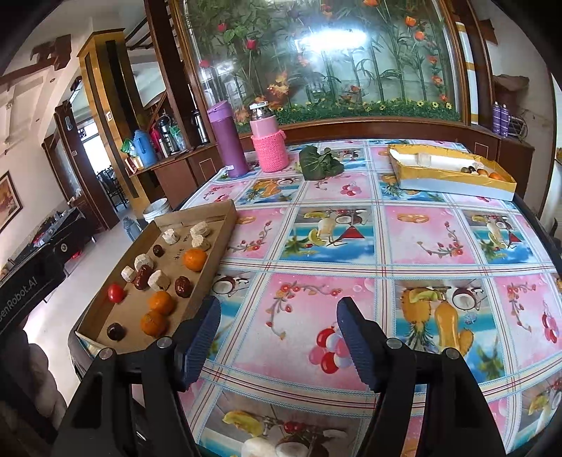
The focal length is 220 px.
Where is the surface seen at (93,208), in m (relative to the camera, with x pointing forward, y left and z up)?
(2.679, 3.179, 0.577)

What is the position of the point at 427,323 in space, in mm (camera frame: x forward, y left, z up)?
(162, -146, -79)

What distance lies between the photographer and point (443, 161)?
1.291ft

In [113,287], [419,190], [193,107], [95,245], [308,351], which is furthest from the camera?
[95,245]

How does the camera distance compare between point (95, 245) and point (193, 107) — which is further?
point (95, 245)

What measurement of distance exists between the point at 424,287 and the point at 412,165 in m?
0.37

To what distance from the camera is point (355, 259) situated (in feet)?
0.83

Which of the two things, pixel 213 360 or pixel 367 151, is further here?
pixel 367 151

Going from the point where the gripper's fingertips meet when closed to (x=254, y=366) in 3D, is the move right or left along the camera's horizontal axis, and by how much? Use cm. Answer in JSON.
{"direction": "left", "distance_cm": 2.3}

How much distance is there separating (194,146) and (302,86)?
968mm

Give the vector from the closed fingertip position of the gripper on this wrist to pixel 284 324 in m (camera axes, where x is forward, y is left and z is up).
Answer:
(0.079, -0.006, -0.047)

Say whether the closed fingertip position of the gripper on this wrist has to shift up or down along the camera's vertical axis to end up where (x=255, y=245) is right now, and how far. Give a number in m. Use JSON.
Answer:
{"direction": "up", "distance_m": 0.031}

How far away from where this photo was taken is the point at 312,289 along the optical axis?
0.772ft

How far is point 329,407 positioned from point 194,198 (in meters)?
0.54

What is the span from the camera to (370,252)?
0.840 ft

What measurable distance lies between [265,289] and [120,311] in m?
0.24

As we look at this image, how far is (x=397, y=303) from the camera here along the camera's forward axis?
191 mm

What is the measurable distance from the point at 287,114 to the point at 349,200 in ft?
3.95

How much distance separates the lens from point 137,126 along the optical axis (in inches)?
65.76

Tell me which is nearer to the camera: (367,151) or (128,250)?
(128,250)

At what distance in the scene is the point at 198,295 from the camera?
0.757ft

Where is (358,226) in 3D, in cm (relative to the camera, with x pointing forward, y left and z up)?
(29.8, -11.8, 2.3)

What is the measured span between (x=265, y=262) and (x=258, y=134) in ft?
1.20

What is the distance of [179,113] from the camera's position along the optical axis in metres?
1.35

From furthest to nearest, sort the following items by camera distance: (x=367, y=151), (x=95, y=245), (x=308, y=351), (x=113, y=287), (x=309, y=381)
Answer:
(x=95, y=245) > (x=367, y=151) > (x=113, y=287) > (x=308, y=351) > (x=309, y=381)

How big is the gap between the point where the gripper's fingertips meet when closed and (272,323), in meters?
0.10

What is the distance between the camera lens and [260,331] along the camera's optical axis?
0.21 metres
